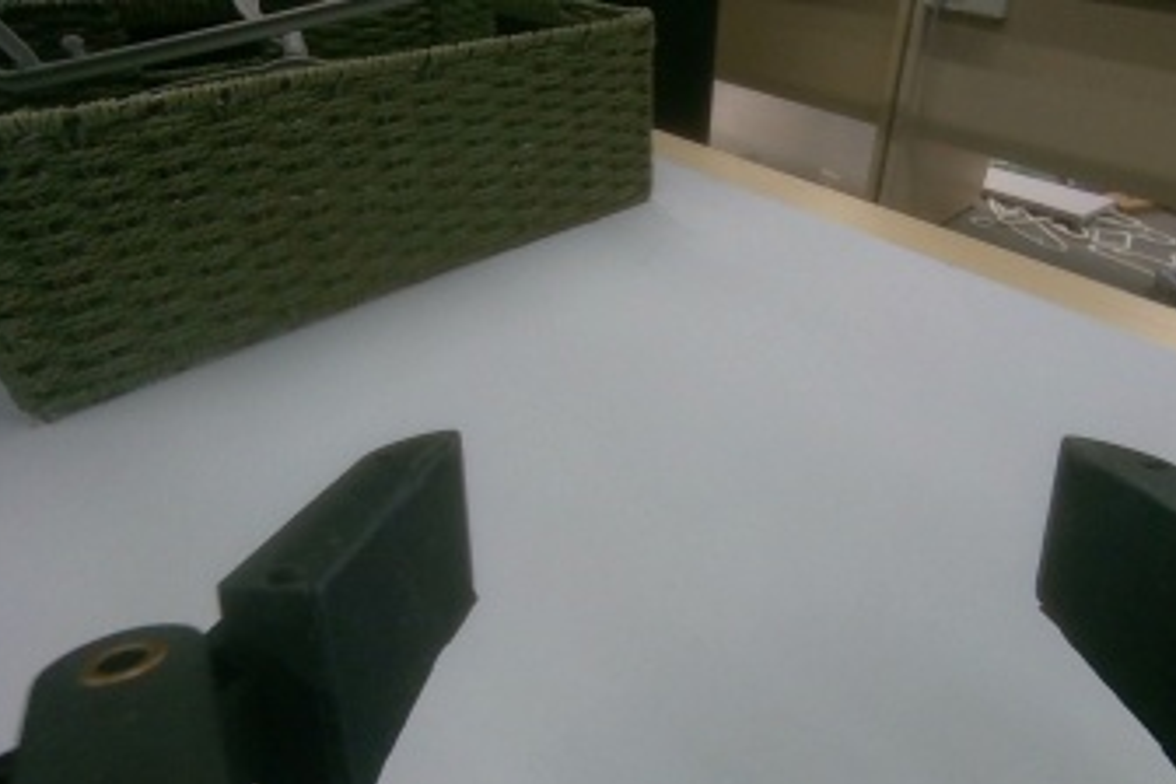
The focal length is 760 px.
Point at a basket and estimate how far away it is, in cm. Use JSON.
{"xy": [183, 218], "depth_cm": 33.6}
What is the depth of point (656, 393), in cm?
35.8
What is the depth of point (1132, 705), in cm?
8.5
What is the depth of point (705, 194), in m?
0.553
